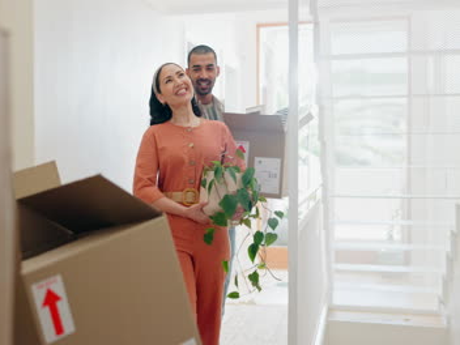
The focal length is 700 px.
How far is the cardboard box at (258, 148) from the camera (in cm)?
287.1
